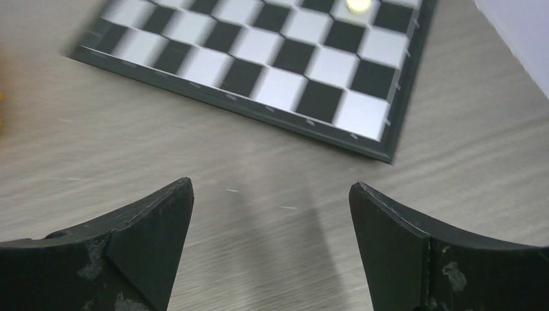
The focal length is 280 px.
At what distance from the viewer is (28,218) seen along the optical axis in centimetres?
23.5

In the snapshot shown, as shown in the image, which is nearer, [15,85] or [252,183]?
[252,183]

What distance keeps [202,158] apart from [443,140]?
20.6 cm

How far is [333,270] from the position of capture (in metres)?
0.206

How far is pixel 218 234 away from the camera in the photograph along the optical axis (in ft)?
0.723

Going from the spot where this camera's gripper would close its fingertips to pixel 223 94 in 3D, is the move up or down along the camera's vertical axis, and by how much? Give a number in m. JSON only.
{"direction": "up", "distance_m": 0.070}

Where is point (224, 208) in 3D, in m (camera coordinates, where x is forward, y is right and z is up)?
(0.227, -0.041, -0.042)

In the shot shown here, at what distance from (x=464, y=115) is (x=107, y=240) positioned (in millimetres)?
275

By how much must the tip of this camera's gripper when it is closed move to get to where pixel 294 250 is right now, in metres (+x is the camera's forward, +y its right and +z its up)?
(0.063, 0.017, -0.055)

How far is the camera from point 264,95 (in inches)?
9.35

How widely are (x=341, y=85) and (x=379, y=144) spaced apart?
5.9 cm

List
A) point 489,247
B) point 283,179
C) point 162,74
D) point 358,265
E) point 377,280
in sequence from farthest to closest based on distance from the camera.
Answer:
point 162,74 > point 283,179 > point 358,265 > point 377,280 > point 489,247

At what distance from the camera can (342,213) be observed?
0.721 ft

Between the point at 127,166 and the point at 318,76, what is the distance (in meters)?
0.184

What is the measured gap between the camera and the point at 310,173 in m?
0.233

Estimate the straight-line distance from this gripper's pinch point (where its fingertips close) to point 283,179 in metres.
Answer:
0.083

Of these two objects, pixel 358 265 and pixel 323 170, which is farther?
pixel 323 170

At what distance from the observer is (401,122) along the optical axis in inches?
8.71

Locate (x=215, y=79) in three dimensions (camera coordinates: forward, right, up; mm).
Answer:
(246, -54, 68)

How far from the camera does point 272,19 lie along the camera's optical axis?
265 mm

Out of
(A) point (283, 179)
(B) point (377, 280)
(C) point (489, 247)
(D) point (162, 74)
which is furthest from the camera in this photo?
(D) point (162, 74)

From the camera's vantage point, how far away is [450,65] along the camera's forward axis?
0.260 metres

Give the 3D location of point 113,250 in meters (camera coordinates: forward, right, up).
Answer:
(0.076, -0.045, -0.026)

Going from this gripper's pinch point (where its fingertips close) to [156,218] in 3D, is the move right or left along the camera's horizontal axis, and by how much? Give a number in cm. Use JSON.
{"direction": "left", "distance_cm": 4.1}

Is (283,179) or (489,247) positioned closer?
(489,247)

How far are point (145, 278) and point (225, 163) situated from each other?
14.9 cm

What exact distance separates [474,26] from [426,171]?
165mm
